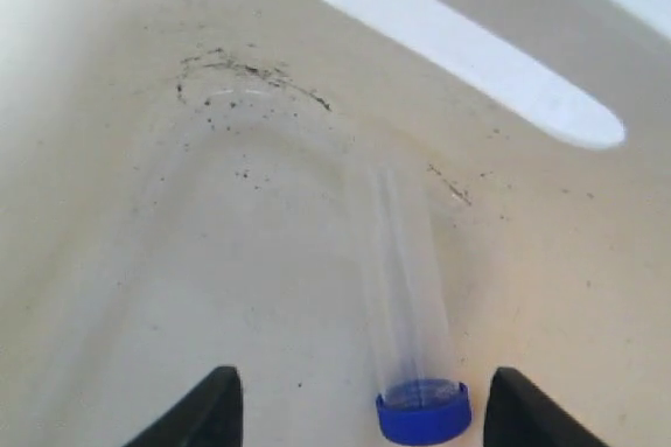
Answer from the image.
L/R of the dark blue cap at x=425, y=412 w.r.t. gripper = right
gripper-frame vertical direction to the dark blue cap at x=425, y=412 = down
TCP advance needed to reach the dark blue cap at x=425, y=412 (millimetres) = 68
